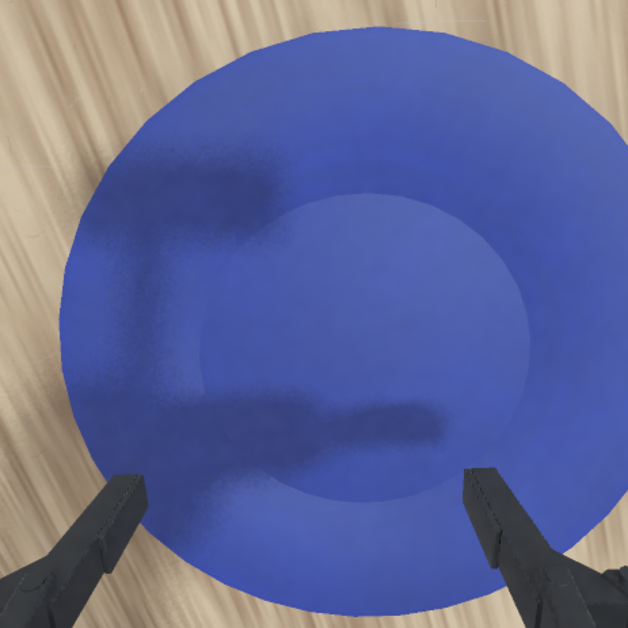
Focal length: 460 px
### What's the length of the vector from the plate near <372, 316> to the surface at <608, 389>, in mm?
93 millimeters.

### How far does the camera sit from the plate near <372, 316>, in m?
0.177 meters.

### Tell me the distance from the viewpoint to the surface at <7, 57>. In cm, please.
16.2 centimeters.

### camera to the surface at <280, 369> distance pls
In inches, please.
7.3 inches.

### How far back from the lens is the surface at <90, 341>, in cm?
17.3 centimeters.

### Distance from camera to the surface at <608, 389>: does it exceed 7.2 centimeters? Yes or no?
Yes.

